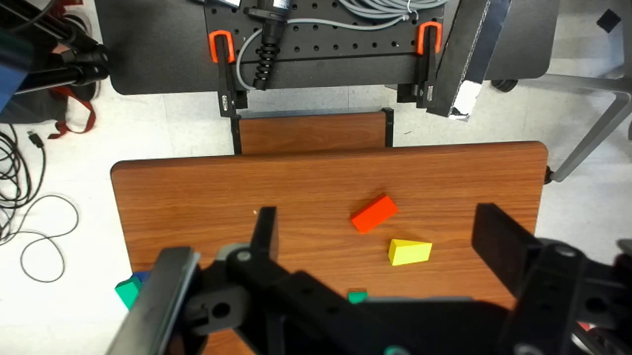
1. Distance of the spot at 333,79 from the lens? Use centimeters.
49.4 cm
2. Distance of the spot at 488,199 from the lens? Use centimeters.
51.3 cm
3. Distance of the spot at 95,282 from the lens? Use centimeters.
148.3 cm
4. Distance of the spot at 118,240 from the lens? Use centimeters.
141.8 cm
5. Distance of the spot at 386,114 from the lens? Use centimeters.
115.9 cm
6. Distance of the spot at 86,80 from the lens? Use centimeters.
42.3 cm
